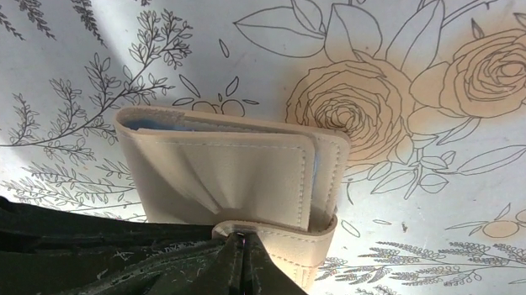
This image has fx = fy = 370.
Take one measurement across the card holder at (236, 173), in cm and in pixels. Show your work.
Actual size ≈ 7.8 cm
Opposite edges: (133, 179), (334, 212)
Size in the image = √((334 − 133)² + (212 − 179)²) = 204 px
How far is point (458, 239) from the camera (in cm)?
14.6
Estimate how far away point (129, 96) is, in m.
0.131
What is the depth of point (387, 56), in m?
0.100
